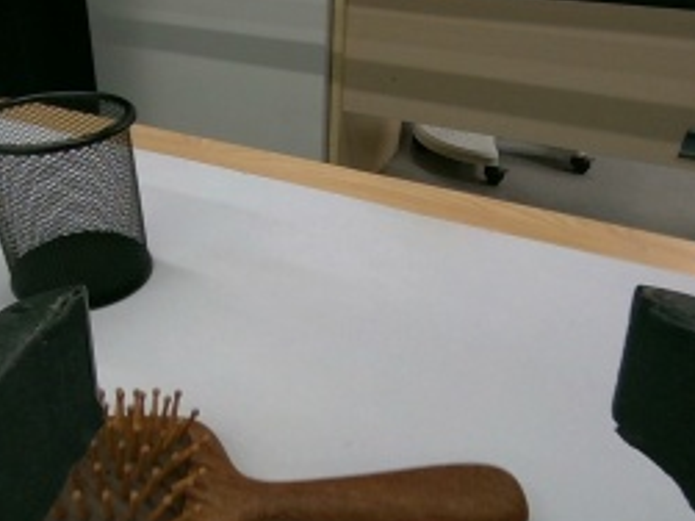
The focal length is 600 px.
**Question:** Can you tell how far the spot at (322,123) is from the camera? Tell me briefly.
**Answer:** The spot at (322,123) sits about 62.2 inches away.

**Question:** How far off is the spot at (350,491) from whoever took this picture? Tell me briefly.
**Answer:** About 8.7 inches.

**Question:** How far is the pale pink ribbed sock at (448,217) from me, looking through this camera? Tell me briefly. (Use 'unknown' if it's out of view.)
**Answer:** unknown

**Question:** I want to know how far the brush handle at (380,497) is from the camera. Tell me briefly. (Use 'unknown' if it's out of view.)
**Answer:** Depth: 8.6 inches.

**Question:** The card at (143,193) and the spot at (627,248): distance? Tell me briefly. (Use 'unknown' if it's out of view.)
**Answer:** unknown

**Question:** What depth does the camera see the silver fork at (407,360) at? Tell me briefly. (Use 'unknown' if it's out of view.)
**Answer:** unknown

